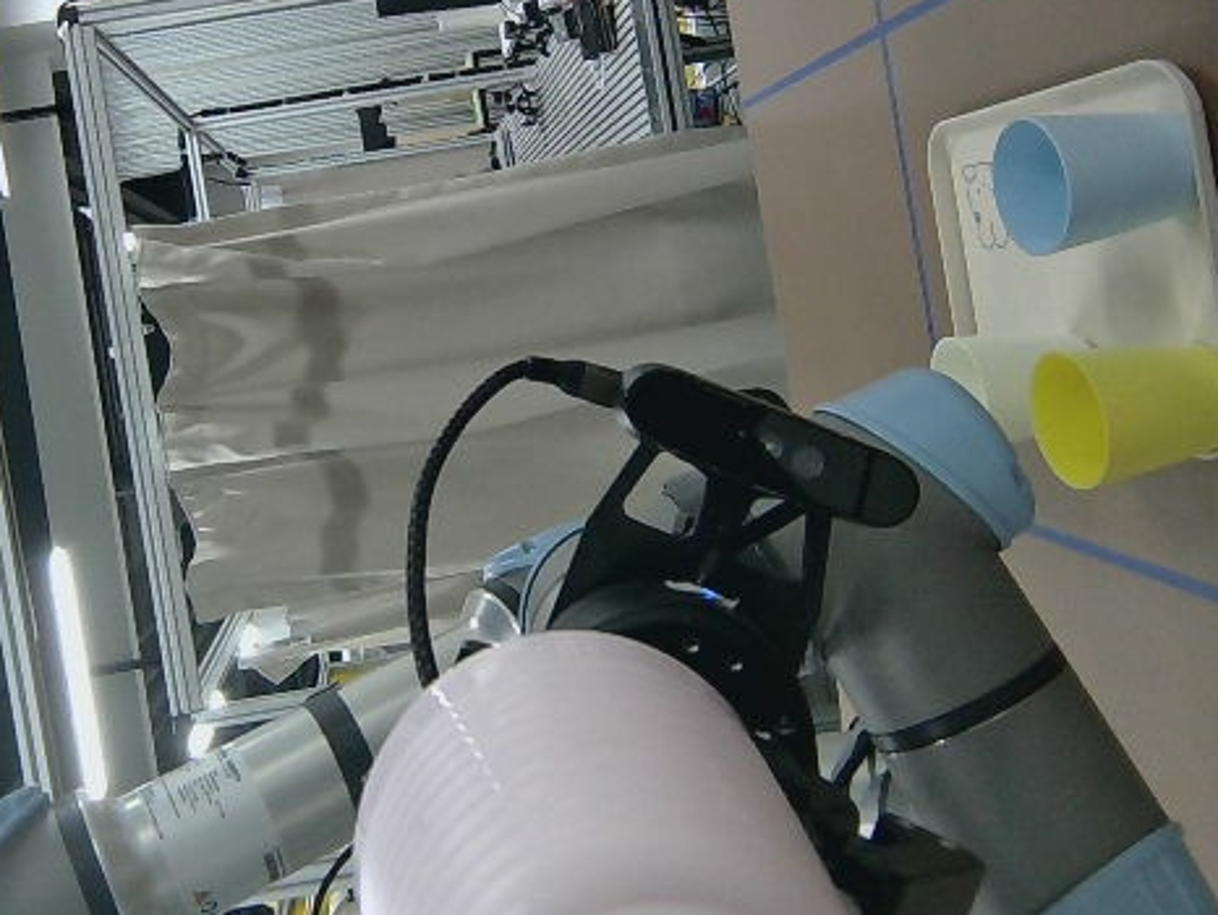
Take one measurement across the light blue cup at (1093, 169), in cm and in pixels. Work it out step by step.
Real size ≈ 6.5 cm
Edge pixels: (1090, 116), (1097, 238)
Size in pixels = √((1097 − 1090)² + (238 − 116)²) = 122 px
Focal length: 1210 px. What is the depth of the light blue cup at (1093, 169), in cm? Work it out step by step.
Distance = focal length × real size / size in pixels = 1210 × 6.5 / 122 = 64.5 cm
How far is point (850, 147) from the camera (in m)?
1.11
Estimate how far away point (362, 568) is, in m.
2.00
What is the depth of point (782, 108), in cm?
127.2
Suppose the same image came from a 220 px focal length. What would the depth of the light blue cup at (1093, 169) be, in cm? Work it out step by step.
Distance = focal length × real size / size in pixels = 220 × 6.5 / 122 = 11.7 cm
